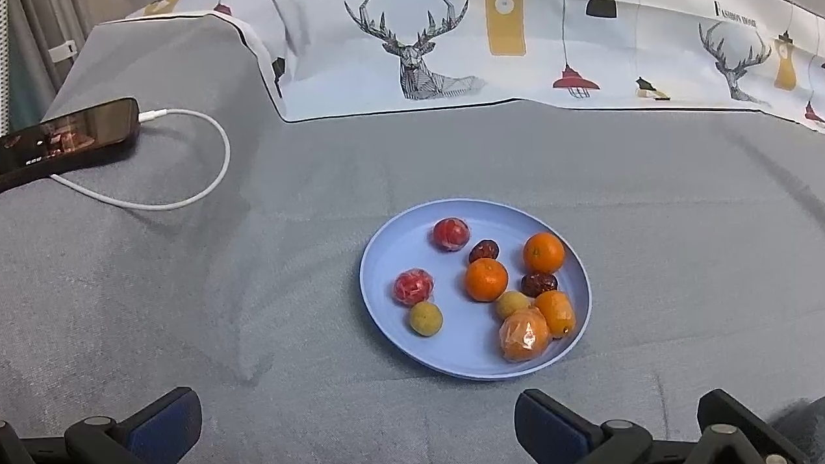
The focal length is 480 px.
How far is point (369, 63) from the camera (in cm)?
66.6
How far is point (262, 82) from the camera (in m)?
0.553
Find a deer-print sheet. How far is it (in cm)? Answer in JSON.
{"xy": [506, 38], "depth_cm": 66.3}
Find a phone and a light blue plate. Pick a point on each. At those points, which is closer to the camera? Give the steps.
Phone: at (48, 148), depth ≈ 29.6 cm
Light blue plate: at (395, 258), depth ≈ 42.7 cm
Depths: 29.6 < 42.7
Answer: phone
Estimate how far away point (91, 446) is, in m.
0.080
